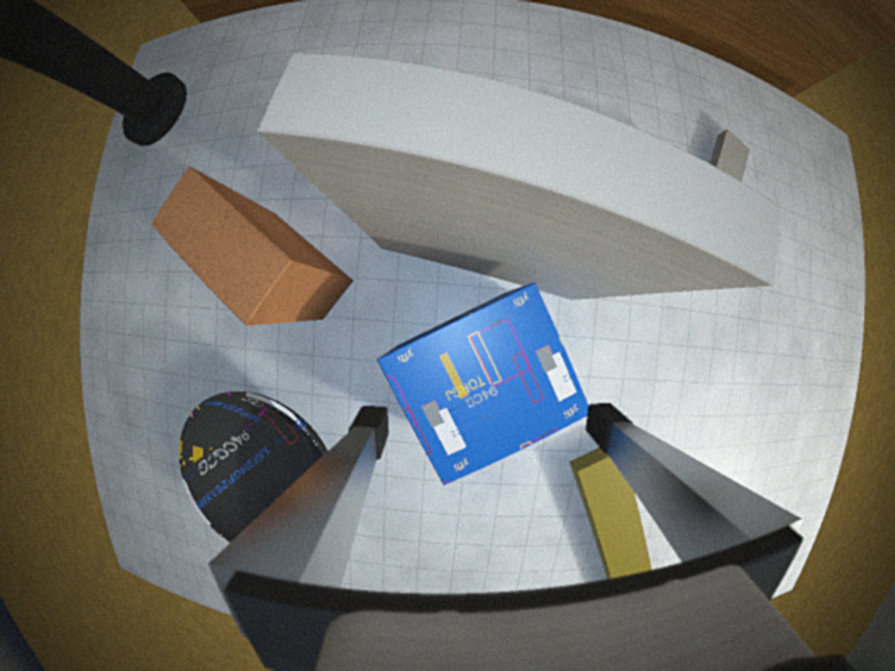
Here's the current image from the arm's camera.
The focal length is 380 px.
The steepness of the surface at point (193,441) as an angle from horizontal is 67°.
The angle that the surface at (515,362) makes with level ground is 0°.
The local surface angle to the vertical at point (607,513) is 90°.
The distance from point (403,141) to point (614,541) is 36 cm.
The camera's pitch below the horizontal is 86°.
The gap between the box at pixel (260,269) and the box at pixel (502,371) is 6 cm.
